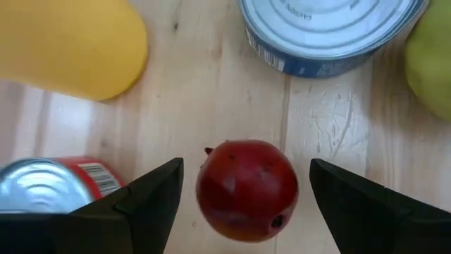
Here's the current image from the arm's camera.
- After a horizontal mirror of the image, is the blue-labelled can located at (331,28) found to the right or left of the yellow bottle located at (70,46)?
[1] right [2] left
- 2
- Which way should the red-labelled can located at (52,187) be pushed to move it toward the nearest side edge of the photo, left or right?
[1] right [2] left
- 2
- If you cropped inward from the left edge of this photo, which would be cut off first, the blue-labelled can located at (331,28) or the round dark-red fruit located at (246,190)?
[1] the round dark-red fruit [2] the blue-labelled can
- 1
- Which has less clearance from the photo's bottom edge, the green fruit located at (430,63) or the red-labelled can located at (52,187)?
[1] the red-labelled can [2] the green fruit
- 1
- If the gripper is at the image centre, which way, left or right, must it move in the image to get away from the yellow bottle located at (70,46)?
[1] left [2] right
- 2
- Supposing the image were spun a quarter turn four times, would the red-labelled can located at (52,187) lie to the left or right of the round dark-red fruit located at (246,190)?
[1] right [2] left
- 2
